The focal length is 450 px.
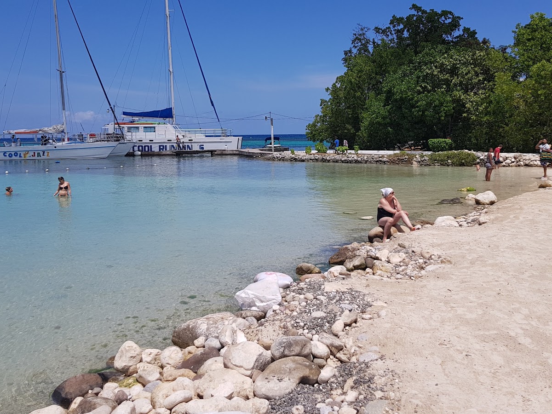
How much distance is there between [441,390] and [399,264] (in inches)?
170

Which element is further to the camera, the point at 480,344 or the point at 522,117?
the point at 522,117

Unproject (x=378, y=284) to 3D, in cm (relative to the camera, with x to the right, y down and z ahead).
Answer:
(156, 117, 692)

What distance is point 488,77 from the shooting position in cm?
3799

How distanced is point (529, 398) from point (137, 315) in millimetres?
5211

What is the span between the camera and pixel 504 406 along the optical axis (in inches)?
141

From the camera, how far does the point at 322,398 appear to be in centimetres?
396

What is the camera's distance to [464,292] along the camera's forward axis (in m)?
6.09

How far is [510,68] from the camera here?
1471 inches

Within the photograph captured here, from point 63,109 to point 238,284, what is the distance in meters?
42.8

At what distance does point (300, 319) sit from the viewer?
219 inches

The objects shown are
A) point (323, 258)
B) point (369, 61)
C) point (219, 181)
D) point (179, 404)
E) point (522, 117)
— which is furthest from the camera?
point (369, 61)

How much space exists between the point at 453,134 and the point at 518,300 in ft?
119

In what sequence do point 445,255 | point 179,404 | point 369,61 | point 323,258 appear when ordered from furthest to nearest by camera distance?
point 369,61 > point 323,258 > point 445,255 > point 179,404

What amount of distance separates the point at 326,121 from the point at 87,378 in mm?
46885

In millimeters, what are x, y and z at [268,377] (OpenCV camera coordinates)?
(-73, 1626, 4301)

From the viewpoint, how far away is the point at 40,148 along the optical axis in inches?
1873

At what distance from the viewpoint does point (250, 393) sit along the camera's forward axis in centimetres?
419

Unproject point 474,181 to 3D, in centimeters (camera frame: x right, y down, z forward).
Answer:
(1031, -130, 2380)

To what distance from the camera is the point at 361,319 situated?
539cm

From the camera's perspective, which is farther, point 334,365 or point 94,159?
point 94,159

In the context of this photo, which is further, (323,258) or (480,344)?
(323,258)

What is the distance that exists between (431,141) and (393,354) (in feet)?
122
